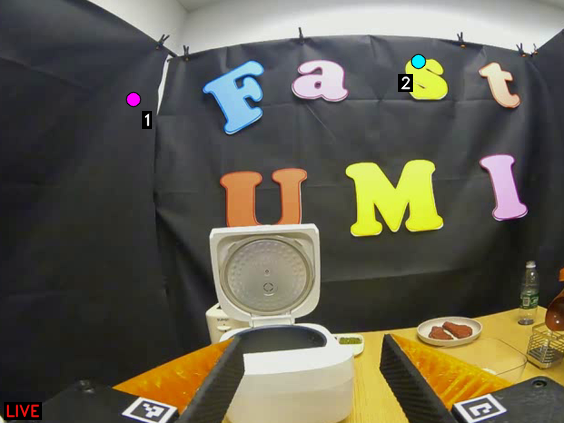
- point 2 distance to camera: 1.026 m
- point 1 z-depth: 0.943 m
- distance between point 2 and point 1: 1.207 m
